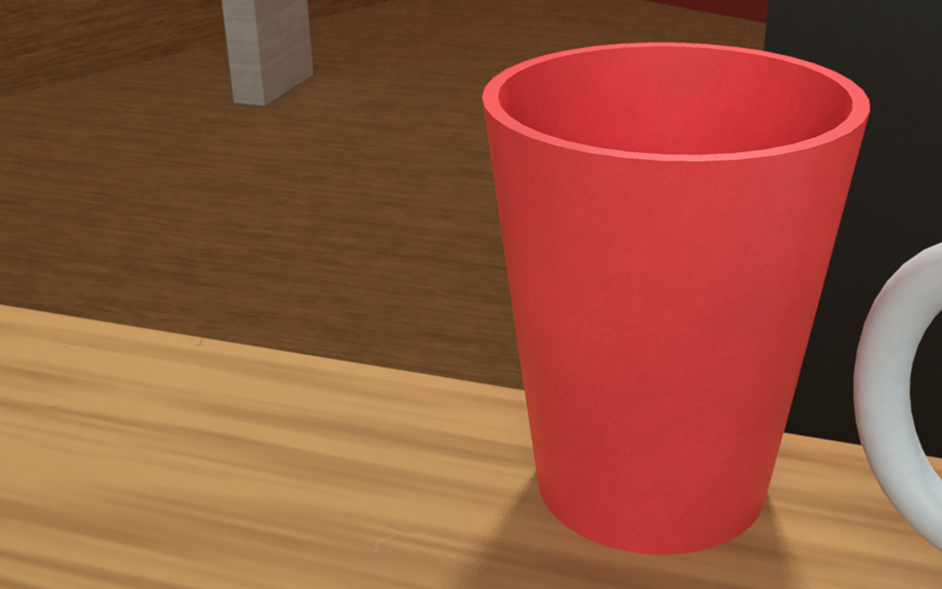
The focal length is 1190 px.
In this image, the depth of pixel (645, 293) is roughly 0.21 m.
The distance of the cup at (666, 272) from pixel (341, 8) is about 4.06 m.
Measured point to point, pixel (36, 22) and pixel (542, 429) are 3.43 m apart.
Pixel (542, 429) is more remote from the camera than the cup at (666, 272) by 0.04 m.
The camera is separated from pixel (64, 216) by 2.57 m.
